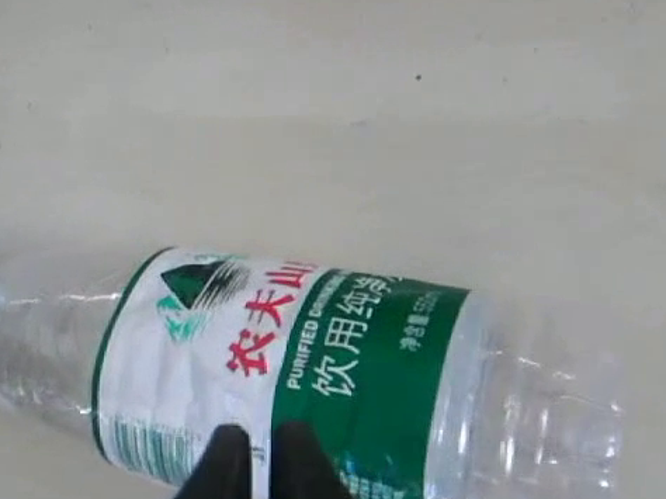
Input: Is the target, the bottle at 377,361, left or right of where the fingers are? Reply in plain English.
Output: The bottle at 377,361 lies to the gripper's right.
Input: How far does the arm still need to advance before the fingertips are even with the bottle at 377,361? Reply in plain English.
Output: Along where the gripper points, the separation between its tips and the bottle at 377,361 is 3.5 centimeters.
